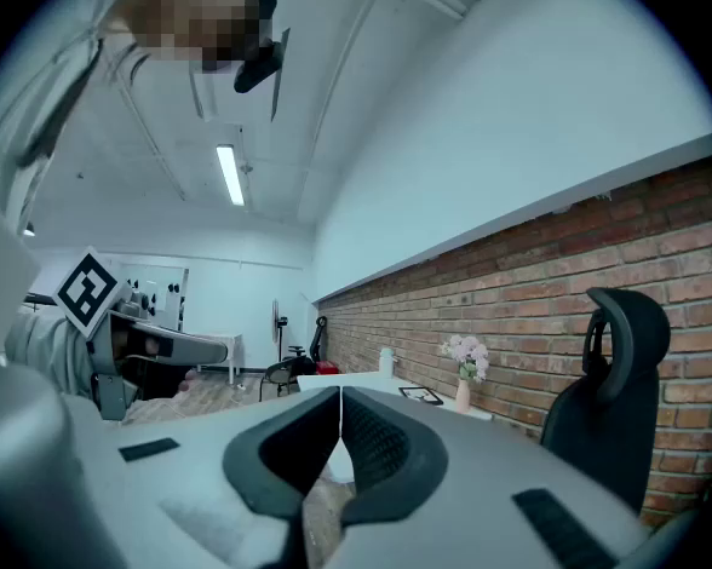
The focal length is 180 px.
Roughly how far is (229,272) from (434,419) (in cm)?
373.1

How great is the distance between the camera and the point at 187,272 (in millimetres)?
2626

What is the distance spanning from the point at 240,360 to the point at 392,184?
3.464 meters

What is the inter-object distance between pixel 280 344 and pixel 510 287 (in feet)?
10.425

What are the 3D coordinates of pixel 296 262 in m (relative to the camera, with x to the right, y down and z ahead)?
(-1.173, -0.446, 3.452)

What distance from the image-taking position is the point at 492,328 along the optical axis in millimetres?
597

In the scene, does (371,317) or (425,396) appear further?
(371,317)

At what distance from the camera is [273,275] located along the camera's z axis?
324.3cm

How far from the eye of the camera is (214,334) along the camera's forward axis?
241.7cm

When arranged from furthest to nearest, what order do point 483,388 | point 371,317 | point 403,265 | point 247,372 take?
point 247,372
point 371,317
point 403,265
point 483,388

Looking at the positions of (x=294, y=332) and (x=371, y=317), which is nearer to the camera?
(x=371, y=317)

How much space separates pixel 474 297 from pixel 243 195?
10.746 ft

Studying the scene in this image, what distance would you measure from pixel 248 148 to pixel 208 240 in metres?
2.004

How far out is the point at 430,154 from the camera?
779mm

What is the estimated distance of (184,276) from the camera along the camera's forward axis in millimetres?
2617

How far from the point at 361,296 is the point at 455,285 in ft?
3.383

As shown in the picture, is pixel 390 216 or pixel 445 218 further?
pixel 390 216

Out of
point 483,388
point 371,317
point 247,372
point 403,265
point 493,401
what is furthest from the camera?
point 247,372

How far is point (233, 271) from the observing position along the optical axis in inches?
116.72

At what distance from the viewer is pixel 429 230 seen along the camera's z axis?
0.784m

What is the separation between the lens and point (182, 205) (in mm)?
2651

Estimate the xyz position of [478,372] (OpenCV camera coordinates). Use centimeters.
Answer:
(39.1, 27.1, 48.4)

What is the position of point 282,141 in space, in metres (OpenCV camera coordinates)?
(-0.848, -1.732, 1.773)
